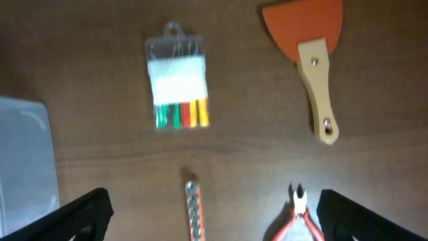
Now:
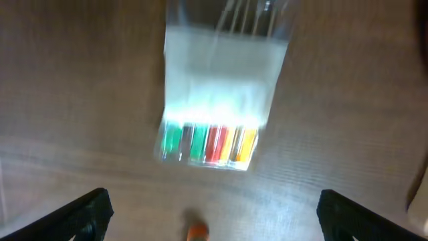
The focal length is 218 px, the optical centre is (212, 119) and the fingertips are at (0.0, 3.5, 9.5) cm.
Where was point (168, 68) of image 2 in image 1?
[152, 81]
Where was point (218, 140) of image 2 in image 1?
[186, 110]
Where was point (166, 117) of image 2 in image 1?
[155, 104]
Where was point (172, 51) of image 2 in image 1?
[152, 72]
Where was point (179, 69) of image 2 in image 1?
[157, 79]
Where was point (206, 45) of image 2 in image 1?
[166, 64]
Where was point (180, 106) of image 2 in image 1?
[161, 95]
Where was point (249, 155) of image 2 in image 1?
[206, 115]
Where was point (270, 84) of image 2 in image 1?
[202, 74]
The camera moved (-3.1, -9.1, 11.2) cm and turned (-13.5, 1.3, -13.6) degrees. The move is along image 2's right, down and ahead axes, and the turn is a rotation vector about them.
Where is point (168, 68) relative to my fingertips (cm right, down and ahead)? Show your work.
In image 1: (152, 81)
Lens distortion: small
Corrected for the turn = (152, 81) rotated by (13.5, -1.3, 13.6) degrees = (160, 9)
Shift in y = 9 − 68 = -59 px
Pixels from centre = 9 − 119 = -110 px
Depth = (focal length × move down − pixels from centre × move ahead) ÷ shift = (218 × (-9.1) − (-110) × 11.2) ÷ (-59) = (-1983.8 − (-1232)) ÷ (-59) = -751.8 ÷ (-59) = 12.7 cm
Right of the camera = (x − centre x) × depth ÷ focal length = (168 − 212) × 12.7 ÷ 218 = -2.6 cm
Down from the camera = (y − centre y) × depth ÷ focal length = (68 − 119) × 12.7 ÷ 218 = -3.0 cm
Offset = (right, down, depth) − fingertips = (-2.6, -3.0, 12.7) − (0.0, 3.5, 9.5) = (-2.6, -6.5, 3.2) cm
Would the fingertips close on that exact spot? no
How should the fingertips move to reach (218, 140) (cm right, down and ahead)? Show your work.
In image 1: (186, 110)
Lens distortion: small
Corrected for the turn = (186, 110) rotated by (13.5, -1.3, 13.6) degrees = (189, 51)
Shift in y = 51 − 140 = -89 px
Pixels from centre = 51 − 119 = -68 px
Depth = (focal length × move down − pixels from centre × move ahead) ÷ shift = (218 × (-9.1) − (-68) × 11.2) ÷ (-89) = (-1983.8 − (-761.6)) ÷ (-89) = -1222.2 ÷ (-89) = 13.7 cm
Right of the camera = (x − centre x) × depth ÷ focal length = (218 − 212) × 13.7 ÷ 218 = 0.4 cm
Down from the camera = (y − centre y) × depth ÷ focal length = (140 − 119) × 13.7 ÷ 218 = 1.3 cm
Offset = (right, down, depth) − fingertips = (0.4, 1.3, 13.7) − (0.0, 3.5, 9.5) = (0.4, -2.2, 4.2) cm
Would the fingertips close on that exact spot? no
